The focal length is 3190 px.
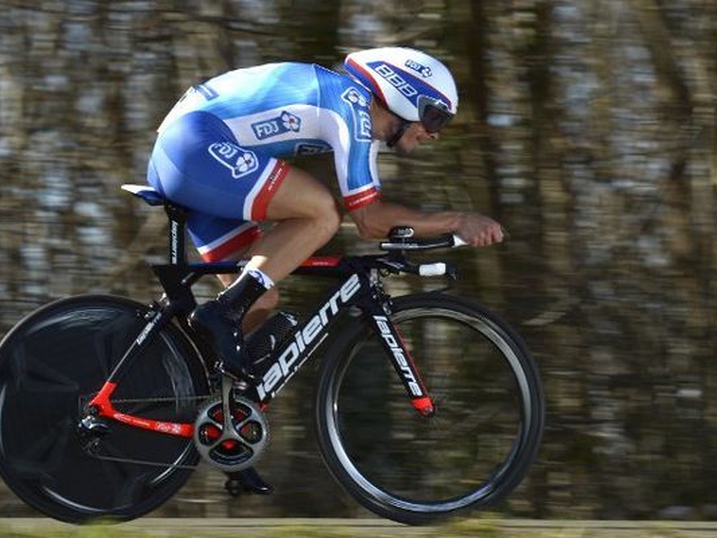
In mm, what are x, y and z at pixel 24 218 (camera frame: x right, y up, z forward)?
(-1479, 224, 14123)

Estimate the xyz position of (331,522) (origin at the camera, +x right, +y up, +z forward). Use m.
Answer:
(-0.10, -0.95, 11.93)

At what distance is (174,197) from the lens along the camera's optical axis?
11484 millimetres

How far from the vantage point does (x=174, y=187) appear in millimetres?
11421

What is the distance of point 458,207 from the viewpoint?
13727 mm

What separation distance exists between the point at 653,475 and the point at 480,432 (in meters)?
1.03

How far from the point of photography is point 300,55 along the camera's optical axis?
44.4ft

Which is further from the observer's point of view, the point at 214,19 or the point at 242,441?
the point at 214,19

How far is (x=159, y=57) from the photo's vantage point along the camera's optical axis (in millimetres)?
13812

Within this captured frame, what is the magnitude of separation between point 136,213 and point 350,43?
51.0 inches

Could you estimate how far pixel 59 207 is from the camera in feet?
46.1

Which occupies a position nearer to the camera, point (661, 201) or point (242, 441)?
point (242, 441)

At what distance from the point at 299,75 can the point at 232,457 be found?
4.64 ft

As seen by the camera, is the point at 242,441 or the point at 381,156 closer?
the point at 242,441

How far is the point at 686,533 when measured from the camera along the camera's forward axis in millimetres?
11181

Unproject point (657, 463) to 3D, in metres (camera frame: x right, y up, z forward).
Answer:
(1.32, -0.86, 14.03)

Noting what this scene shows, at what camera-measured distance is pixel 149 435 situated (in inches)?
465

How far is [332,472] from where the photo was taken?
1184 cm

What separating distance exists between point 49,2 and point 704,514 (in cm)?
365

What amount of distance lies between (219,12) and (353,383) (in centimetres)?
194

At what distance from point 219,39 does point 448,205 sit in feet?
3.98
